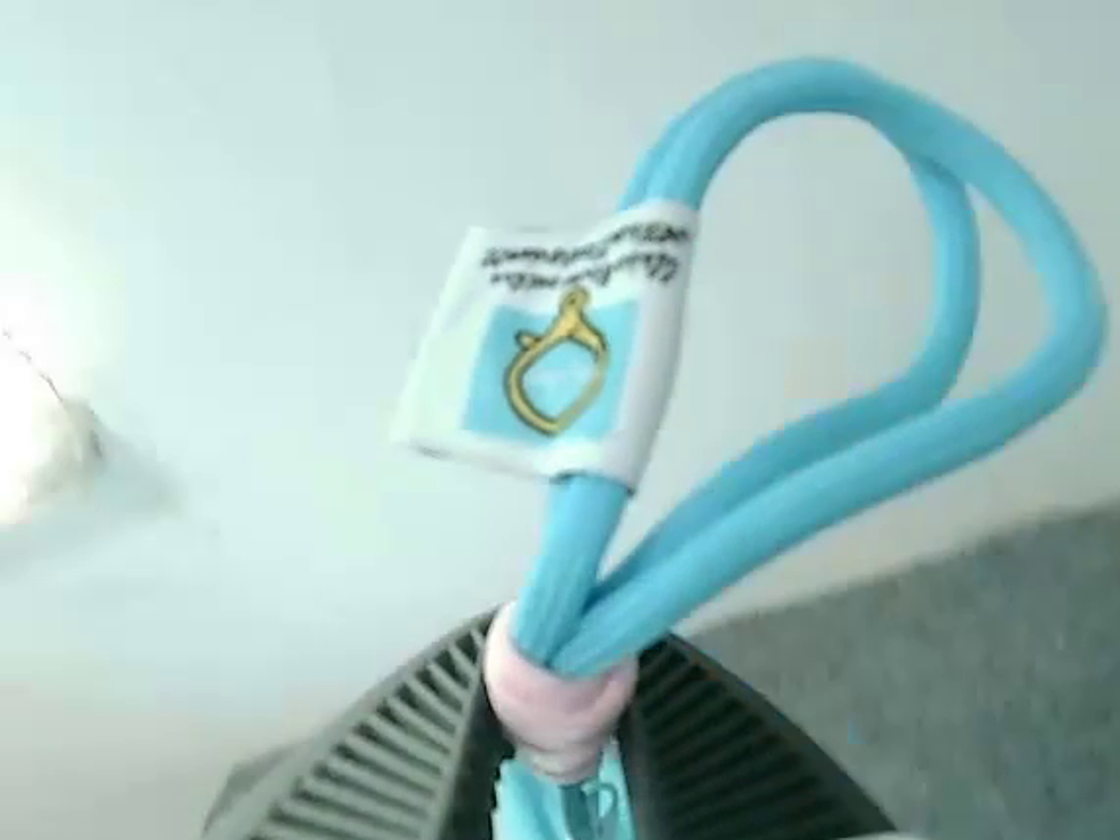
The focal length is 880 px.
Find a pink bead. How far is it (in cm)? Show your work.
Position in the image: (560, 703)
Endpoints: (487, 672), (615, 728)
Size in pixels = √((615 − 487)² + (728 − 672)²) = 140 px
Actual size ≈ 1.7 cm
Depth = focal length × actual size / size in pixels = 880 × 1.7 / 140 = 10.7 cm
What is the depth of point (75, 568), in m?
0.55
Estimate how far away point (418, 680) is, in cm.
10.5
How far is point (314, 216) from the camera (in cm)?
39.4
